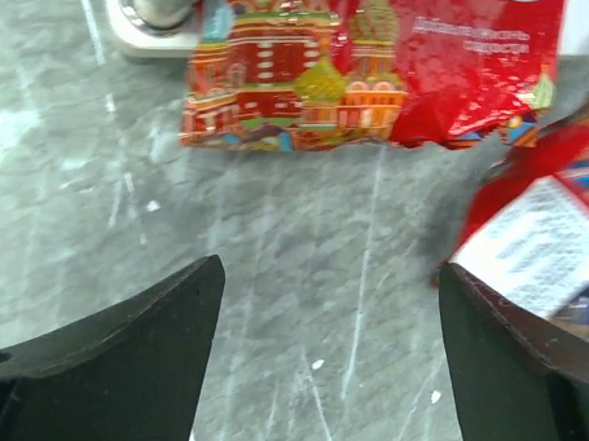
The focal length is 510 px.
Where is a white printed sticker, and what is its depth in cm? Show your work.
Location: (545, 247)
Endpoints: (500, 212), (575, 295)
Span in the image = √((575 − 500)² + (295 − 212)²) = 112 px
Actual span ≈ 6.2 cm
Depth = focal length × actual span / span in the image = 510 × 6.2 / 112 = 28.2 cm
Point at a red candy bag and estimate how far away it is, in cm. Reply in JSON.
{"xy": [372, 20], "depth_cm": 21.5}
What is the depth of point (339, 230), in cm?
32.9
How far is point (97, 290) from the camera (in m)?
0.258
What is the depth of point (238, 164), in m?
0.293
